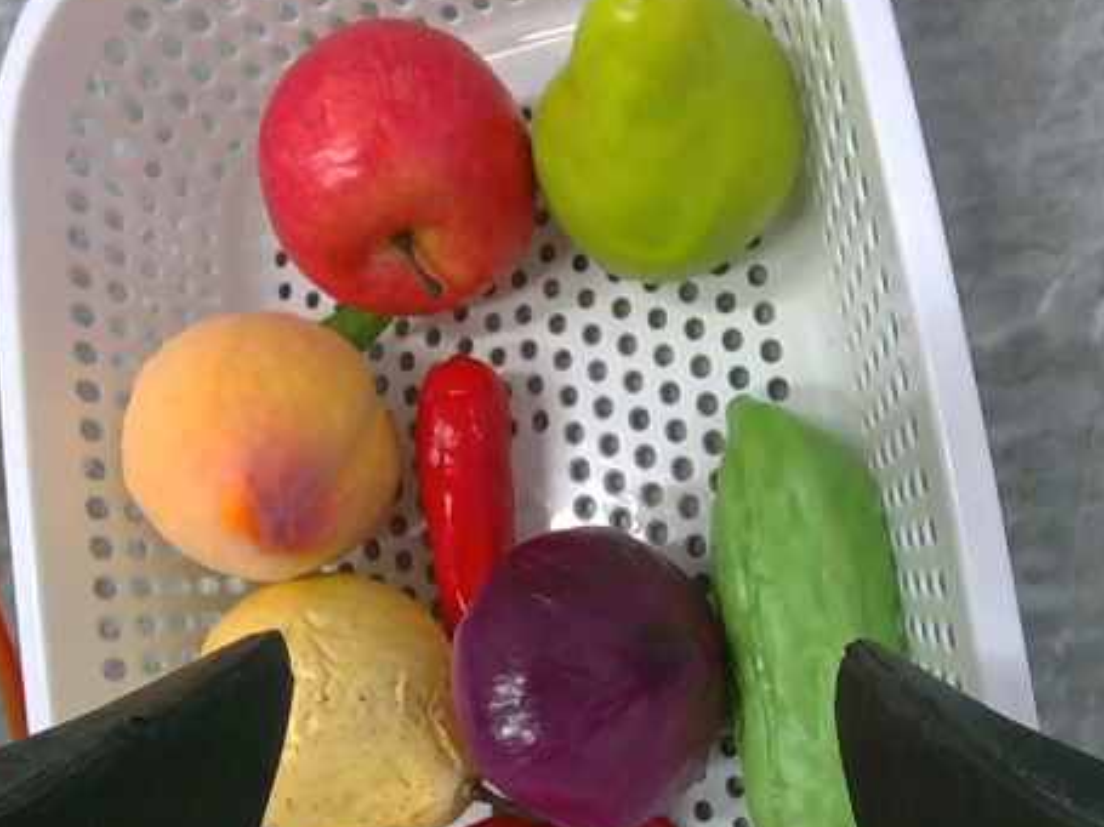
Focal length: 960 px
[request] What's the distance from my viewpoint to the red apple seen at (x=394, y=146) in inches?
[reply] roughly 9.6 inches
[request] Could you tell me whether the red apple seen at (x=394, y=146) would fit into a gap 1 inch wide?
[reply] no
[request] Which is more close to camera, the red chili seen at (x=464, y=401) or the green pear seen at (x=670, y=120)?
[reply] the green pear
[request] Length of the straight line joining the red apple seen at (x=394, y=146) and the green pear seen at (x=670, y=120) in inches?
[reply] roughly 2.8 inches
